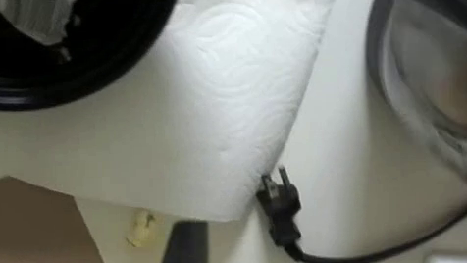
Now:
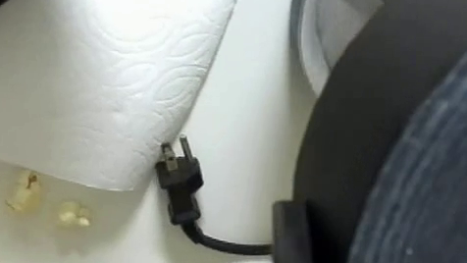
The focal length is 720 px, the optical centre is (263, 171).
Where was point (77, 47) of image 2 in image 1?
[184, 98]
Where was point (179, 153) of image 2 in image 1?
[278, 182]
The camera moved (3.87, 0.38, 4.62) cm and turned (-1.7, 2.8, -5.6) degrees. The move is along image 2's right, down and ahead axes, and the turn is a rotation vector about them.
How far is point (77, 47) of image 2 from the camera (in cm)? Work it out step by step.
In image 1: (184, 98)
Lens distortion: small
Corrected for the turn = (184, 98) rotated by (1.7, -2.8, 5.6) degrees = (157, 67)
Shift in x = 157 - 77 = 80 px
Pixels from centre = 157 - 263 = -106 px
Depth = (focal length * move right - pixels from centre * move ahead) / shift = (720 * 3.87 - (-106) * 4.62) / 80 = (2786.4 - (-489.72)) / 80 = 3276.12 / 80 = 41.0 cm
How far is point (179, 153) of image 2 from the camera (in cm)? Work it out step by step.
In image 1: (278, 182)
Lens distortion: small
Corrected for the turn = (278, 182) rotated by (1.7, -2.8, 5.6) degrees = (243, 160)
Shift in x = 243 - 179 = 64 px
Pixels from centre = 243 - 263 = -20 px
Depth = (focal length * move right - pixels from centre * move ahead) / shift = (720 * 3.87 - (-20) * 4.62) / 64 = (2786.4 - (-92.4)) / 64 = 2878.8 / 64 = 45.0 cm
